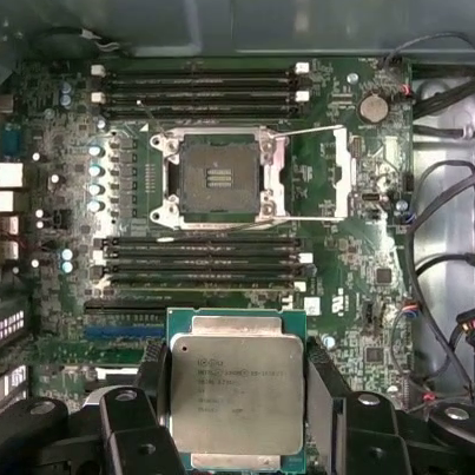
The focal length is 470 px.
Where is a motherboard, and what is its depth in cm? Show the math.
Pixel: (195, 183)
Edges: (20, 234), (403, 230)
Size in the image = √((403 − 20)² + (234 − 230)²) = 383 px
Actual size ≈ 28.5 cm
Distance from the camera = focal length × actual size ÷ size in the image = 470 × 28.5 ÷ 383 = 35.0 cm
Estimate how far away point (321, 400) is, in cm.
12.7
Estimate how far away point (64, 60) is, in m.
0.354
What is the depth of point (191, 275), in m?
0.347
